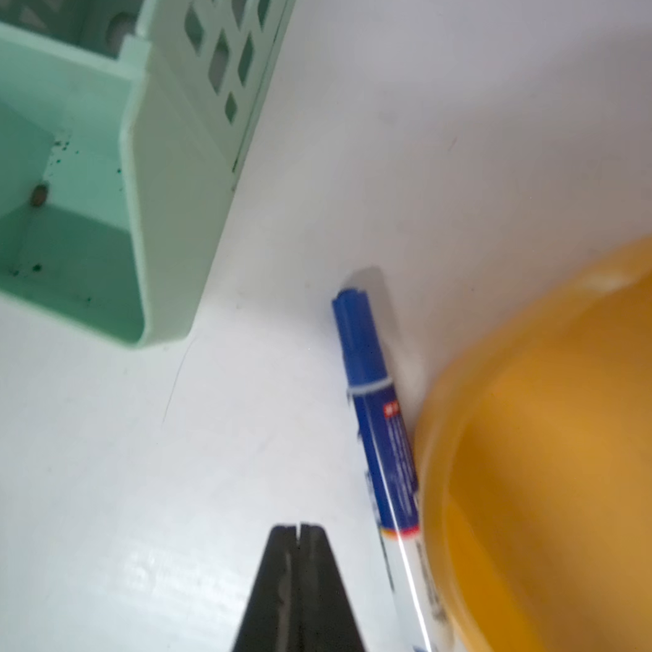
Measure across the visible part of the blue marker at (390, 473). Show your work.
True span ≈ 1.7 cm
Edges: (369, 478), (415, 468)
Span in pixels = sqrt((415 - 369)^2 + (478 - 468)^2) = 47 px
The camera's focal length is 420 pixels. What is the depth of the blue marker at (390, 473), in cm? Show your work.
Distance from the camera = focal length * true span / span in pixels = 420 * 1.7 / 47 = 15.2 cm
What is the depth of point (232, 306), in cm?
16.9
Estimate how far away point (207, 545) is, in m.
0.17
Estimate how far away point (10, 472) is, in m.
0.18
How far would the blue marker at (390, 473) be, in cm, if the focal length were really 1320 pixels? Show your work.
Distance from the camera = focal length * true span / span in pixels = 1320 * 1.7 / 47 = 47.7 cm
